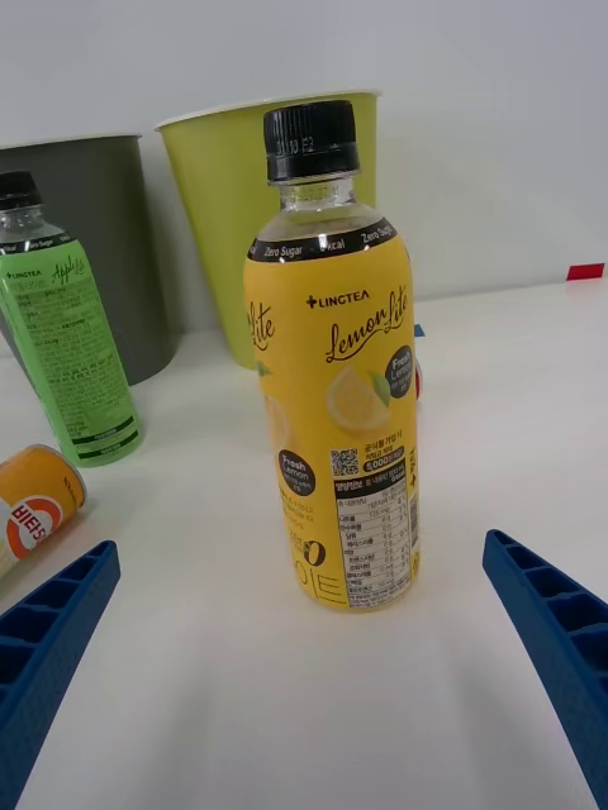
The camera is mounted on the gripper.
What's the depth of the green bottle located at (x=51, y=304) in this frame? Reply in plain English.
Along the camera's viewing axis, the green bottle located at (x=51, y=304) is 32.2 cm out.
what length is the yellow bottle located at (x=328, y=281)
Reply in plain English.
The true length of the yellow bottle located at (x=328, y=281), not its pixel size, is 20.5 cm.
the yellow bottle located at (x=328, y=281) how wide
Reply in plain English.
A grasp on the yellow bottle located at (x=328, y=281) requires a jaw opening of about 5.8 cm.
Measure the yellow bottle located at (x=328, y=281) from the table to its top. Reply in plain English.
In this pose, the height of the yellow bottle located at (x=328, y=281) is 20.6 cm.
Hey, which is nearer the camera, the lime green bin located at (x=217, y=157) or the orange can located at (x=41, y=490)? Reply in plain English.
Between the lime green bin located at (x=217, y=157) and the orange can located at (x=41, y=490), the one closer to the camera is the orange can.
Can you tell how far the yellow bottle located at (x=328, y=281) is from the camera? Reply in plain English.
Relative to the camera, the yellow bottle located at (x=328, y=281) sits at a depth of 15.8 cm.
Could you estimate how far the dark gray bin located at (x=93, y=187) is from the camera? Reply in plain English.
From the look of it, the dark gray bin located at (x=93, y=187) is 42.4 cm from the camera.
